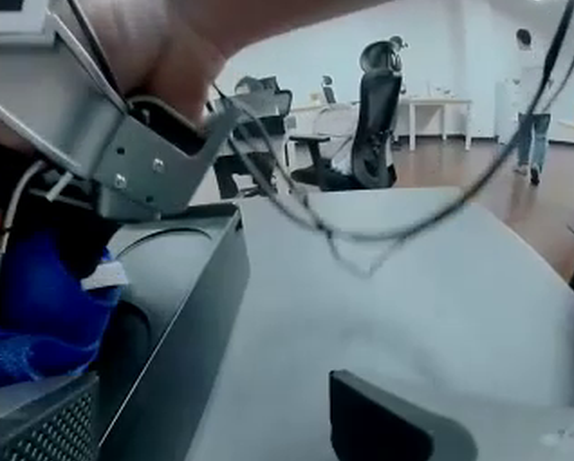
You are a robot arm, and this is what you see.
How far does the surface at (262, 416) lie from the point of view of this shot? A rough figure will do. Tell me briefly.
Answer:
Estimated at 0.15 m.
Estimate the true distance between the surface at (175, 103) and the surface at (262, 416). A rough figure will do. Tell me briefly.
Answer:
My estimate is 0.18 m.
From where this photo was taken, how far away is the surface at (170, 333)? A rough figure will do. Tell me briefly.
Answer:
The depth is 0.12 m.
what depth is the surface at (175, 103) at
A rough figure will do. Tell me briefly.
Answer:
I'd say 0.11 m.
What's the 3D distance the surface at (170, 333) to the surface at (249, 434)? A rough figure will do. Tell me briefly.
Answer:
It comes to 0.08 m.
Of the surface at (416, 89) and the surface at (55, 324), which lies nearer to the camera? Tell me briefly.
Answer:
The surface at (55, 324) is nearer.
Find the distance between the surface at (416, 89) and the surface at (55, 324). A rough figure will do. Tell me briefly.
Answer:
Looks like 5.17 m.
